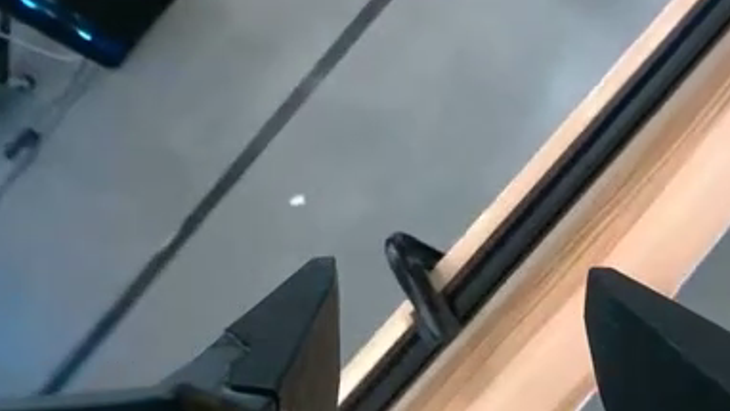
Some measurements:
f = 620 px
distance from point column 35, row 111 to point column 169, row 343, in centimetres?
As the crow flies, point column 35, row 111 to point column 169, row 343 is 152.8 cm.

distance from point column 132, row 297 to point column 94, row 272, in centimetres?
As the crow flies, point column 132, row 297 to point column 94, row 272 is 26.5 cm.

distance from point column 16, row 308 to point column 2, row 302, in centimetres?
As the crow flies, point column 16, row 308 to point column 2, row 302 is 10.7 cm.

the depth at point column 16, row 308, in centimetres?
Point column 16, row 308 lies at roughly 244.6 cm from the camera.

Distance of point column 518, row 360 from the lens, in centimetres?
The camera sees point column 518, row 360 at a depth of 36.0 cm.

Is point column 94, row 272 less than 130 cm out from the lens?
no

